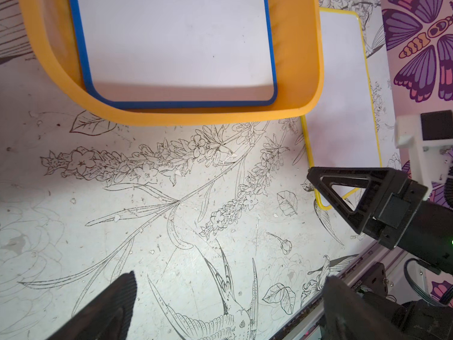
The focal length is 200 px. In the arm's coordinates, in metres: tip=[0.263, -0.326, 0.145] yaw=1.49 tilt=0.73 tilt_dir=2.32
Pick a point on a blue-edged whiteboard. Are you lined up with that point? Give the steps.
Blue-edged whiteboard: at (175, 51)
Spot straight below the gripper: (164, 229)
Error right in the picture ~ 0.006 m
Error up in the picture ~ 0.172 m
Picture right, in the arm's axes = (cos(yaw), sin(yaw)) = (cos(1.49), sin(1.49)) = (0.081, 0.997)
Picture up, in the arm's axes = (-sin(yaw), cos(yaw)) = (-0.997, 0.081)
Move = error right * picture right + error up * picture up = 0.006 * (0.081, 0.997) + 0.172 * (-0.997, 0.081) = (-0.171, 0.020) m
Target = tip + move = (0.263, -0.326) + (-0.171, 0.020) = (0.092, -0.306) m
Distance to move = sqrt((-0.171)**2 + 0.020**2) = 0.172 m
Lined up (within 0.02 m)? 0.172 >= 0.02, so no
